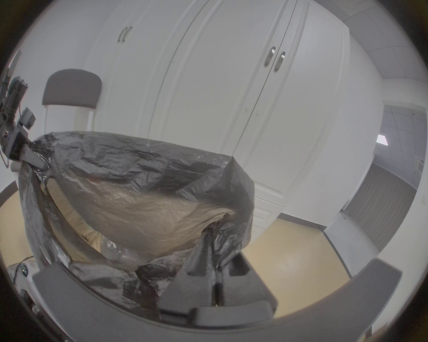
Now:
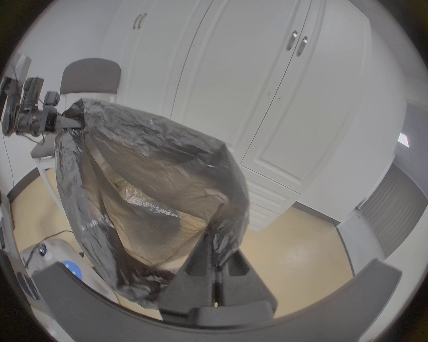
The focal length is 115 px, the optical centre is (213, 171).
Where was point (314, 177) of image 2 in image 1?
[295, 189]
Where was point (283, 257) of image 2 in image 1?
[273, 270]
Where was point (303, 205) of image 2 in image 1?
[289, 215]
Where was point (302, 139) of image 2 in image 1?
[281, 153]
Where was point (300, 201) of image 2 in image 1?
[285, 212]
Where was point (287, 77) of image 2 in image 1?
[265, 93]
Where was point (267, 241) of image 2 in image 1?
[255, 256]
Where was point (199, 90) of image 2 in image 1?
[177, 108]
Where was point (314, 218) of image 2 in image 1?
[300, 227]
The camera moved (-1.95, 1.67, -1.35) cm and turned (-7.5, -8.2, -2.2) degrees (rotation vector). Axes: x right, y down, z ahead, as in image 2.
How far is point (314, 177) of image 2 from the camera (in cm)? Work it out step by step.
In image 1: (295, 189)
Lens distortion: too large to triangulate
Depth by eye ~ 47.6 cm
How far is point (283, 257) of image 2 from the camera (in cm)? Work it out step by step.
In image 1: (273, 270)
Lens distortion: too large to triangulate
Depth by eye ~ 66.0 cm
